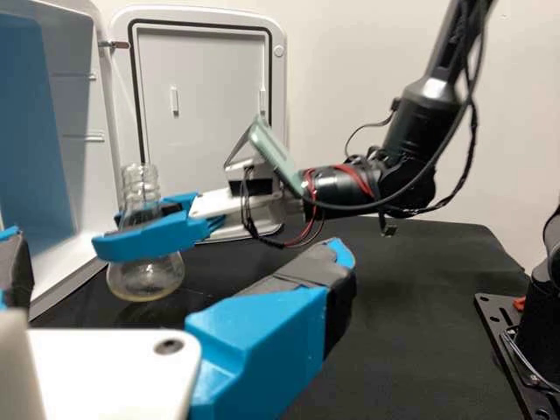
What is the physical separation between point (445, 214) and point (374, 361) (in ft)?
1.551

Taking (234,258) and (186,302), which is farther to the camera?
(234,258)

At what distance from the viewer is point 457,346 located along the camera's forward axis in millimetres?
416

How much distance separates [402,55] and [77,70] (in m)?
0.522

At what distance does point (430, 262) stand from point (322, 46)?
415 millimetres

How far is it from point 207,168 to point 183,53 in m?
0.173

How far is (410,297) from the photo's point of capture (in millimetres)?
509

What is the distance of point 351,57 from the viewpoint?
2.311ft

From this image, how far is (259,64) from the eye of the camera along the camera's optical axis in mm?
613

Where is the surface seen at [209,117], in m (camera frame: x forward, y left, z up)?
(0.613, 0.107, 0.147)

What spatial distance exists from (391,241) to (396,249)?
0.033 meters

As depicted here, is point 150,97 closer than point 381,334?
No

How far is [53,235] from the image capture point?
0.590 metres

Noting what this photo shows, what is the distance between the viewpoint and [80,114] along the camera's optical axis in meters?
0.556

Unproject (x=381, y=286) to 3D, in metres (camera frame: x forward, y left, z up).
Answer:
(0.535, -0.142, -0.103)

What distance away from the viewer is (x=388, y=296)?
51.1 centimetres

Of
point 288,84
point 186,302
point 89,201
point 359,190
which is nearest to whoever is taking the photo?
point 359,190

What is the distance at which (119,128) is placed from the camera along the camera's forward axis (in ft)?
1.891

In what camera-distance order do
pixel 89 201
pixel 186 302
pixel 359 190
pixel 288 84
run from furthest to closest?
pixel 288 84 > pixel 89 201 > pixel 186 302 > pixel 359 190

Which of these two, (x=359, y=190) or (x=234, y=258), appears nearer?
(x=359, y=190)

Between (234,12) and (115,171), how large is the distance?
0.291 meters

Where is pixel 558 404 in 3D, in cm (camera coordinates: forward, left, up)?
(33.0, -23.4, -16.1)

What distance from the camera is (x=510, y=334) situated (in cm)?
40.7
